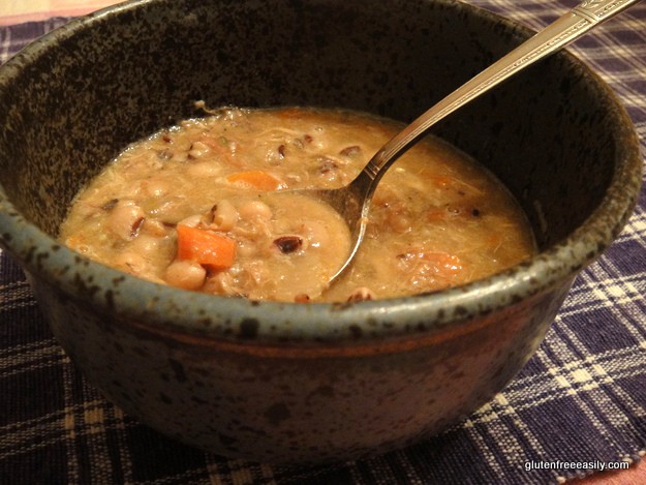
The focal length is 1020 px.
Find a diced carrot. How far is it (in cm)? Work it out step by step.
Pixel: (205, 247)
Endpoints: (177, 237), (234, 258)
Size in the image = √((234 - 177)² + (258 - 237)²) = 61 px
Real size ≈ 1.4 cm
Depth = focal length × real size / size in the image = 1020 × 1.4 / 61 = 23.4 cm
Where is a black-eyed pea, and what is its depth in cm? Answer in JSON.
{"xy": [185, 274], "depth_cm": 22.9}
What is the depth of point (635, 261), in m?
0.28
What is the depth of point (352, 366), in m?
0.18
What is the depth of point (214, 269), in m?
0.23
